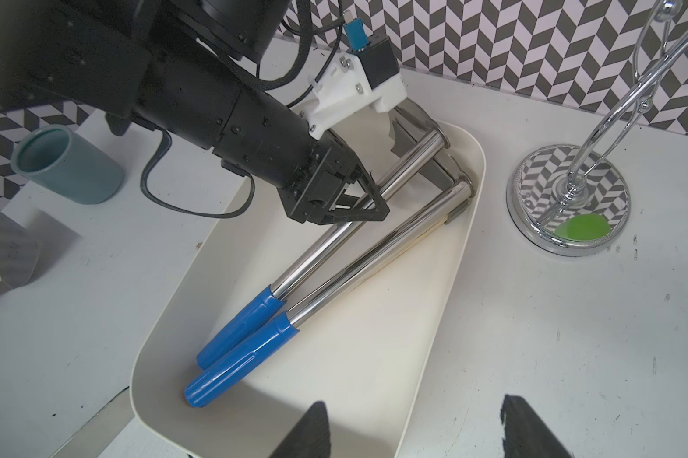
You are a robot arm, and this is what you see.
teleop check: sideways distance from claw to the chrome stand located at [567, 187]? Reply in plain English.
0.223 m to the right or so.
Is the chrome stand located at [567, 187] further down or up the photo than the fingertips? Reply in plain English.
In the photo, the chrome stand located at [567, 187] appears further up.
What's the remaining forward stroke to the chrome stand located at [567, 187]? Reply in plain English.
Close to 0.306 m.
